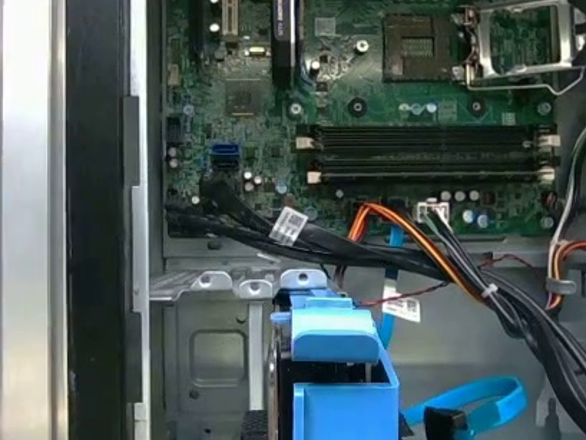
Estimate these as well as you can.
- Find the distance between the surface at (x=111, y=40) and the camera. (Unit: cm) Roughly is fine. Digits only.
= 20
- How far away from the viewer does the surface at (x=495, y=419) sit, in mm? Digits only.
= 188
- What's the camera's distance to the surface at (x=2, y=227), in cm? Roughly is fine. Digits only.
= 37
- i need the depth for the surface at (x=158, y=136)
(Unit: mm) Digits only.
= 342
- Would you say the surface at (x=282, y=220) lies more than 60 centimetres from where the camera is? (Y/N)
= N
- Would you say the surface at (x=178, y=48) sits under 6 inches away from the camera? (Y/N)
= N
